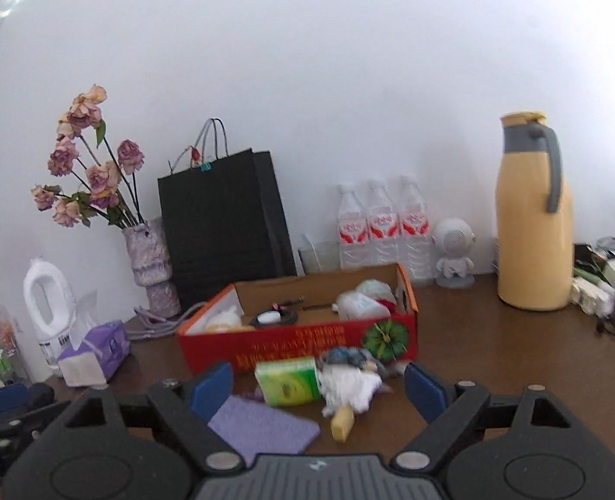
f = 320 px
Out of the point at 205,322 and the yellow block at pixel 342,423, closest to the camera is the yellow block at pixel 342,423.
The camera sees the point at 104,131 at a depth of 0.492 m.
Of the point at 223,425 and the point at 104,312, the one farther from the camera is the point at 104,312.
